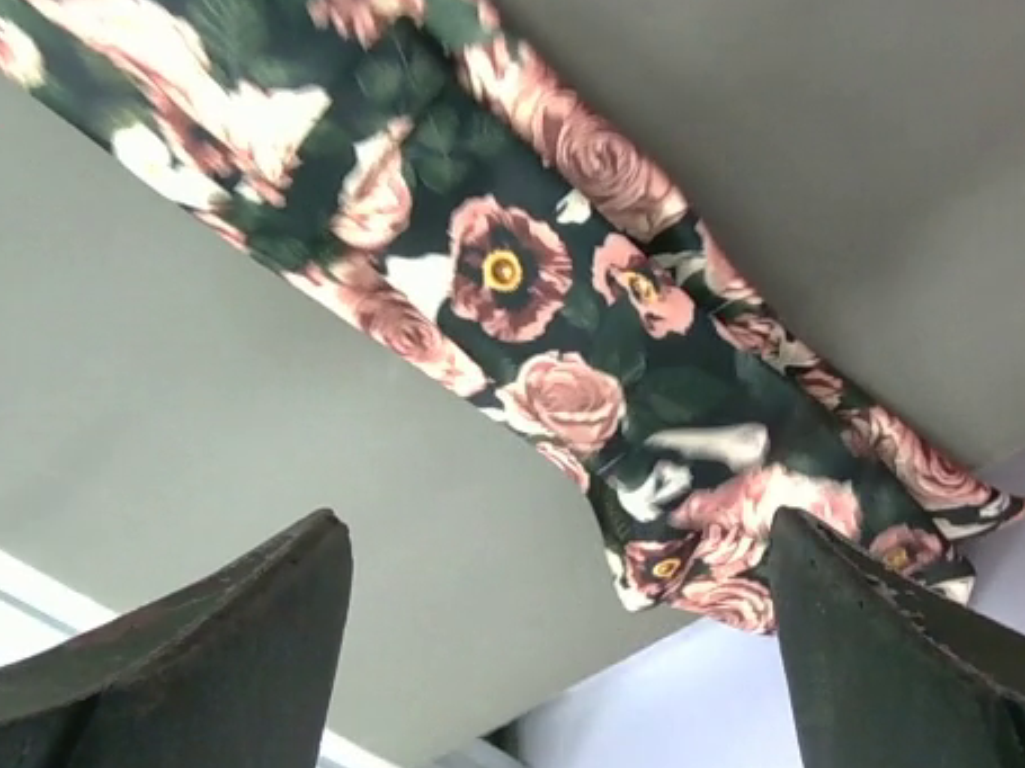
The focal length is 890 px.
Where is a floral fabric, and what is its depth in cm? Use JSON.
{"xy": [262, 39], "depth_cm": 14.2}
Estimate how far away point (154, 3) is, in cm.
13.9
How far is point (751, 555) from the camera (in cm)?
21.1
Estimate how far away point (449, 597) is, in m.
0.234
